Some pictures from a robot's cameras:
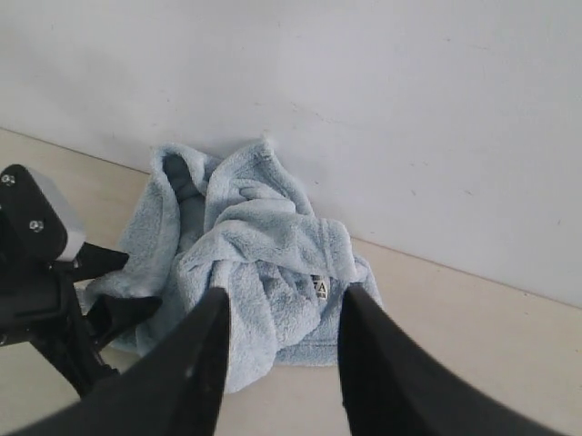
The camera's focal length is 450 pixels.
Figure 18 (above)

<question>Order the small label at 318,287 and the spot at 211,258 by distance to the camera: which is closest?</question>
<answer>Looking at the small label at 318,287 and the spot at 211,258, what sits nearer the lens is the spot at 211,258.</answer>
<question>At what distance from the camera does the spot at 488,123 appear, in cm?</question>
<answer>The camera sees the spot at 488,123 at a depth of 35.3 cm.</answer>
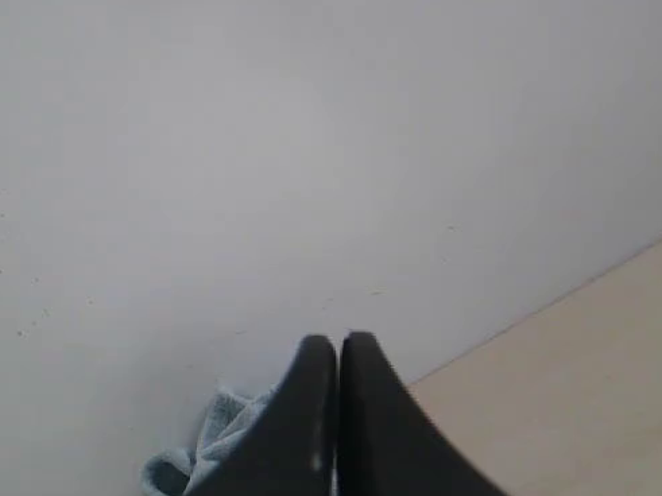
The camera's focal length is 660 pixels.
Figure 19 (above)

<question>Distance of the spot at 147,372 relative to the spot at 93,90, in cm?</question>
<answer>From the spot at 93,90 to the spot at 147,372 it is 30.2 cm.</answer>
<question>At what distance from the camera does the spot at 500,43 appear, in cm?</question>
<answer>From the viewpoint of this photo, the spot at 500,43 is 59.4 cm away.</answer>
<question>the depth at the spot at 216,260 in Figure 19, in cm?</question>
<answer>The camera sees the spot at 216,260 in Figure 19 at a depth of 68.3 cm.</answer>
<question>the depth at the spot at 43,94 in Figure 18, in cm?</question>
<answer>The distance from the camera to the spot at 43,94 in Figure 18 comes out to 54.2 cm.</answer>
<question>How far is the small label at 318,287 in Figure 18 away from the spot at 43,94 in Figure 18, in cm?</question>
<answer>The distance from the small label at 318,287 in Figure 18 to the spot at 43,94 in Figure 18 is 40.2 cm.</answer>
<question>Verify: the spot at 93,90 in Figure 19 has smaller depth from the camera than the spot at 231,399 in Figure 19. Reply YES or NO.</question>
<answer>YES</answer>
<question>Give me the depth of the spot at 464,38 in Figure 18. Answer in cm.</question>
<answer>Relative to the camera, the spot at 464,38 in Figure 18 sits at a depth of 31.4 cm.</answer>
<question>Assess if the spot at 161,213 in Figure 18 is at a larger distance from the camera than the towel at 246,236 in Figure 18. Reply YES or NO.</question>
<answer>YES</answer>
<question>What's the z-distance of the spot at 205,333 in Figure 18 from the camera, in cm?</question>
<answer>The spot at 205,333 in Figure 18 lies at roughly 8.9 cm from the camera.</answer>
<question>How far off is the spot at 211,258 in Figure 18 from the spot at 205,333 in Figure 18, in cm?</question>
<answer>As the crow flies, the spot at 205,333 in Figure 18 to the spot at 211,258 in Figure 18 is 27.8 cm.</answer>
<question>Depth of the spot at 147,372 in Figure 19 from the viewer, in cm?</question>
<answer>The photo places the spot at 147,372 in Figure 19 at a depth of 73.1 cm.</answer>
